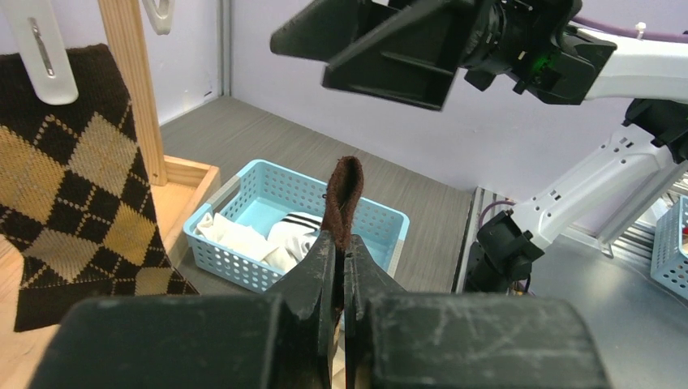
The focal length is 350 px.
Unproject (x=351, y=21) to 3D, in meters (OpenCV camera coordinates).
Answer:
(0.006, -0.131, 0.261)

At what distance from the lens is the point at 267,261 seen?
1.781ft

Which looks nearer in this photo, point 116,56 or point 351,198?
point 351,198

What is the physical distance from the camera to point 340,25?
258 millimetres

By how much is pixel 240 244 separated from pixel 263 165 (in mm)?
157

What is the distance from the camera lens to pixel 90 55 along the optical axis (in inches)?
6.33

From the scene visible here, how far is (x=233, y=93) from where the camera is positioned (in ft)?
3.221

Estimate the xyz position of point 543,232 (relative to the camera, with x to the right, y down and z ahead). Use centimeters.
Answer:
(28.2, 5.0, 49.1)

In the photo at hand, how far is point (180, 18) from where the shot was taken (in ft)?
2.479

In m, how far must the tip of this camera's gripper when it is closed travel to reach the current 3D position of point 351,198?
0.019

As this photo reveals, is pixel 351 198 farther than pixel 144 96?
No

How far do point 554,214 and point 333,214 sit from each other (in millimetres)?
458

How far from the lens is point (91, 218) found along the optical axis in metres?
0.201

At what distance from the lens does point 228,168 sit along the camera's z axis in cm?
72.8

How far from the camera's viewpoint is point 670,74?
0.342 meters

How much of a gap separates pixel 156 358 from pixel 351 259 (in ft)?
0.260

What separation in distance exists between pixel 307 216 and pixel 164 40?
19.82 inches

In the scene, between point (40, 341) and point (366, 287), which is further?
point (40, 341)

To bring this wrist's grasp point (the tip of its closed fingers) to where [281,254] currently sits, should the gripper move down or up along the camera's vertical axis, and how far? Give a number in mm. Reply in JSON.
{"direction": "down", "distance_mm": 71}

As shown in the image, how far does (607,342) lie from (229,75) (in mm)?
1016

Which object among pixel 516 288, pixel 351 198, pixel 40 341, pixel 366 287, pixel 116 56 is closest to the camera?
pixel 366 287

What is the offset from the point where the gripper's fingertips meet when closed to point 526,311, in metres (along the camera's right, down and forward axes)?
(0.020, -0.007, -0.116)

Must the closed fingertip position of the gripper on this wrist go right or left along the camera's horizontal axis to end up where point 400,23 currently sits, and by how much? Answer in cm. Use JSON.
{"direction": "right", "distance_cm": 3.3}

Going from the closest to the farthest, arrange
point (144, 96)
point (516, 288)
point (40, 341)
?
point (40, 341) < point (144, 96) < point (516, 288)

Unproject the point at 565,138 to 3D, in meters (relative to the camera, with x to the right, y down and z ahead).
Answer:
(0.458, -0.121, 0.718)

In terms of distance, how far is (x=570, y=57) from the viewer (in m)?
0.279

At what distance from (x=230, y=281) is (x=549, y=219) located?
0.468m
